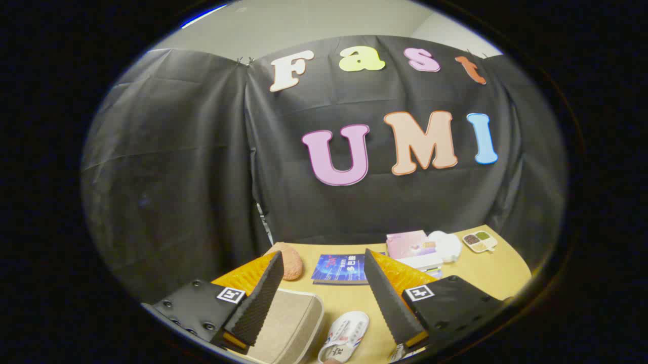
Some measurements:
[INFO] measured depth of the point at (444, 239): 0.47 m.
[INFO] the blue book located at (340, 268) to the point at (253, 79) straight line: 1.35 m.
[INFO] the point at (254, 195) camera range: 0.88 m.
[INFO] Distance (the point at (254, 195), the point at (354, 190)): 0.55 m.
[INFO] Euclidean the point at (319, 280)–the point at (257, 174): 0.70 m.
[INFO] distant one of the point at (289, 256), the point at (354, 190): The point at (354, 190).
